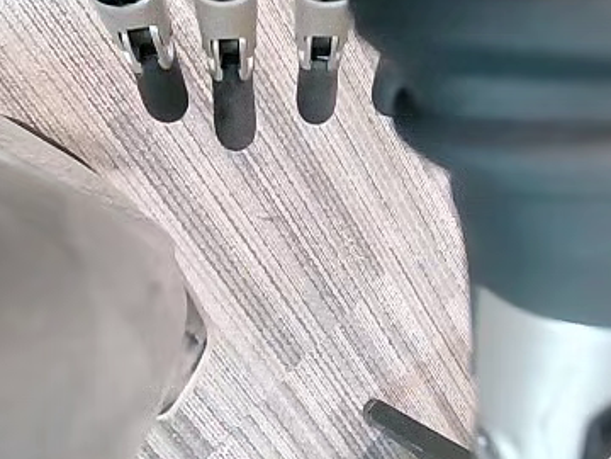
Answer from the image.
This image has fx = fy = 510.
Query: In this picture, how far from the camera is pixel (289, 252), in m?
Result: 0.505
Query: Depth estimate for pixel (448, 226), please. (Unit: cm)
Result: 61.0
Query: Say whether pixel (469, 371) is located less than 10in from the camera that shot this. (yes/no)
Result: No.
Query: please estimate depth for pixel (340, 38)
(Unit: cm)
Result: 13.9
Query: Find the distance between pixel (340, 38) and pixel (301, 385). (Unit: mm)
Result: 437
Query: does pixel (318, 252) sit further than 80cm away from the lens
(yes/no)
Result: No.
